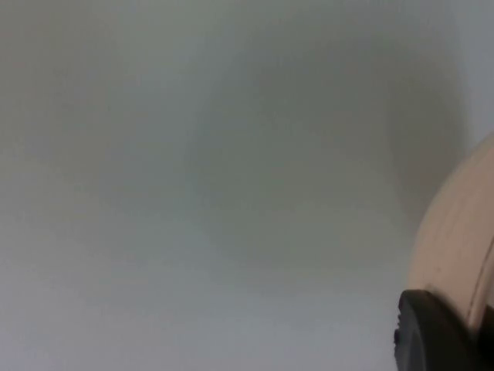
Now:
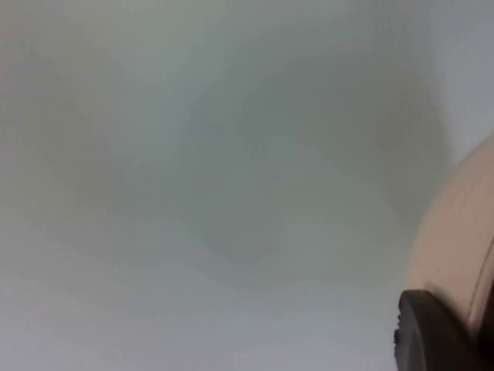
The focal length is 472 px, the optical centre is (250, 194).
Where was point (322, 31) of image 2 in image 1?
[406, 21]
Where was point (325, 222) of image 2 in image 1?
[388, 213]
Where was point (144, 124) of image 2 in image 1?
[224, 100]
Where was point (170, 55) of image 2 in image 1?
[256, 32]
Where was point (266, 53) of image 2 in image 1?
[349, 39]
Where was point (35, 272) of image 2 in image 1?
[106, 235]
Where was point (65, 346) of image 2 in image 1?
[128, 310]
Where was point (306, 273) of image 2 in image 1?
[364, 262]
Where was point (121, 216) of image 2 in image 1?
[193, 189]
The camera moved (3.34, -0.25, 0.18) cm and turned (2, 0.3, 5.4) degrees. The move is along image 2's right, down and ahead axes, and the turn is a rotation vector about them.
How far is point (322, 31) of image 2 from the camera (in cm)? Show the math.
Match in image 1: (406, 21)
Lens distortion: small
With the camera's turn undone = (406, 21) rotated by (-2, -0.3, -5.4) degrees = (385, 26)
Parallax in x = 385 - 322 = 63 px
Pixels from centre = 385 - 250 = 135 px
Depth = (focal length · move right - pixels from centre · move ahead) / parallax = (472 · 3.34 - 135 · 0.18) / 63 = (1576.48 - 24.3) / 63 = 1552.18 / 63 = 24.6 cm
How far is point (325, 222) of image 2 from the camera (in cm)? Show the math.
Match in image 1: (388, 213)
Lens distortion: small
With the camera's turn undone = (388, 213) rotated by (-2, -0.3, -5.4) degrees = (387, 216)
Parallax in x = 387 - 325 = 62 px
Pixels from centre = 387 - 250 = 137 px
Depth = (focal length · move right - pixels from centre · move ahead) / parallax = (472 · 3.34 - 137 · 0.18) / 62 = (1576.48 - 24.66) / 62 = 1551.82 / 62 = 25.0 cm
